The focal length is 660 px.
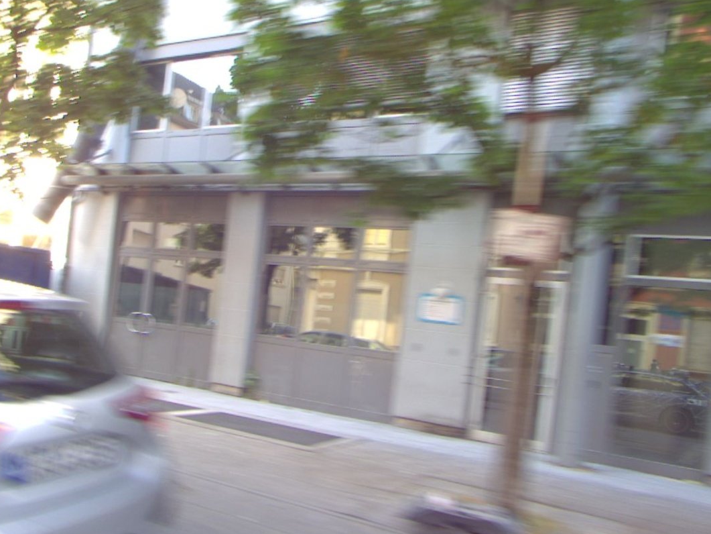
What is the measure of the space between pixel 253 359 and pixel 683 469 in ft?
21.1

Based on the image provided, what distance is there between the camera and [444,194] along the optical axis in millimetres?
5388

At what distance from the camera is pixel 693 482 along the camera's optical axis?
8.46m

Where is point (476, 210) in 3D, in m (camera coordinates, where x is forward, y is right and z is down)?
(9.86, 1.69, -0.76)

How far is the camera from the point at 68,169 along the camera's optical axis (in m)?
10.4

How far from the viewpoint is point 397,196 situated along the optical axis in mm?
5354

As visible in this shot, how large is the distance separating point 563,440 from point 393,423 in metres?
2.64

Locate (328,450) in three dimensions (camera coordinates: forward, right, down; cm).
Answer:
(742, -31, 201)

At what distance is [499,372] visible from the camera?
13294mm

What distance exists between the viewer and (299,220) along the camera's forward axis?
11227 millimetres

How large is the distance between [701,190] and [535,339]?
153 centimetres

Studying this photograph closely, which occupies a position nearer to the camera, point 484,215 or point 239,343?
point 484,215

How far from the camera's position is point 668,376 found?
34.6 feet

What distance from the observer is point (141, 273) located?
15.1 m

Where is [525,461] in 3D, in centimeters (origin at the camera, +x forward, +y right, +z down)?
(535, 134, 150)

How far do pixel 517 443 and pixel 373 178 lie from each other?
232 cm

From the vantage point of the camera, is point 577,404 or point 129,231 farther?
point 129,231

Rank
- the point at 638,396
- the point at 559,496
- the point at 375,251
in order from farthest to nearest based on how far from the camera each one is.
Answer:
1. the point at 375,251
2. the point at 638,396
3. the point at 559,496

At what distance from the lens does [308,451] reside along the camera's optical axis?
718 cm

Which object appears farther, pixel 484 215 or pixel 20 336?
pixel 484 215

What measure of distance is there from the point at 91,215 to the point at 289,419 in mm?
6468

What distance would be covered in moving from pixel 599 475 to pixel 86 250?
10.0m

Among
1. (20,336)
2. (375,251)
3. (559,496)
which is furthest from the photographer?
(375,251)
